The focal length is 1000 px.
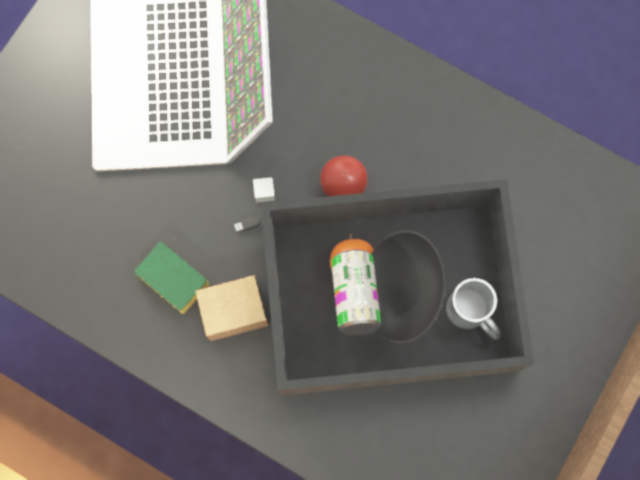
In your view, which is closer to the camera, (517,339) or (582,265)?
(517,339)

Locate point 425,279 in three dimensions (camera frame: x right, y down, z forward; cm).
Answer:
(16.6, 6.2, 157.7)

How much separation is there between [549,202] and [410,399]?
0.419 meters

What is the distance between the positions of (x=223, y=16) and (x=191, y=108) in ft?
0.577

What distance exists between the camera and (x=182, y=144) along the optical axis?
5.733 feet

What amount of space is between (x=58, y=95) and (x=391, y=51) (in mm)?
599

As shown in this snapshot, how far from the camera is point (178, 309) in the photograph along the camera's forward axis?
165.9 cm

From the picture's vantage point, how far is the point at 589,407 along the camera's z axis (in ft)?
5.436

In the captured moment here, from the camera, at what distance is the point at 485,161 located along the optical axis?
1.751m

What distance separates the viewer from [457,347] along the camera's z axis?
1.677 metres

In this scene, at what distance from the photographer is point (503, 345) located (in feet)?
5.502

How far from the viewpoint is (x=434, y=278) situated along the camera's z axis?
5.131 feet

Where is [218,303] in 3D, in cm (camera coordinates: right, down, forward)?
(-16.5, 10.3, 163.1)

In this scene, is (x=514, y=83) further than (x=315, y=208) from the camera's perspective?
Yes

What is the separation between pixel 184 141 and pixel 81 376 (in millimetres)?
974

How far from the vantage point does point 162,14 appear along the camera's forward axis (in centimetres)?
180.0
